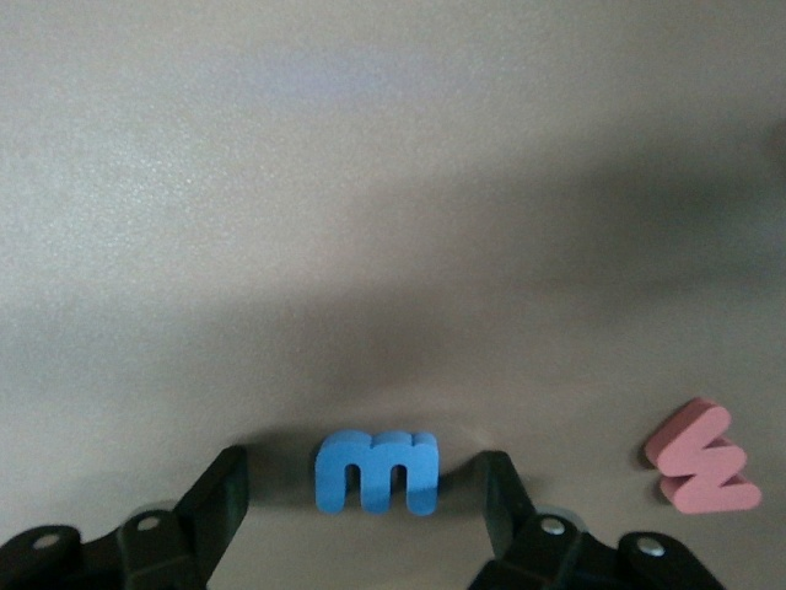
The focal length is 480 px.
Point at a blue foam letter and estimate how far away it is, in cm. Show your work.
Position in the image: (376, 472)
Edges: (314, 471), (438, 474)
Apparent size = sqrt((438 - 314)**2 + (474 - 471)**2) = 124 px
Actual size ~ 3.7 cm
Distance from the camera = focal length * actual size / apparent size = 480 * 3.7 / 124 = 14.3 cm
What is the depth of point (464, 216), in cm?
13.2
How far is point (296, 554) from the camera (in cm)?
15.5
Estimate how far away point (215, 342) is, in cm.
14.0
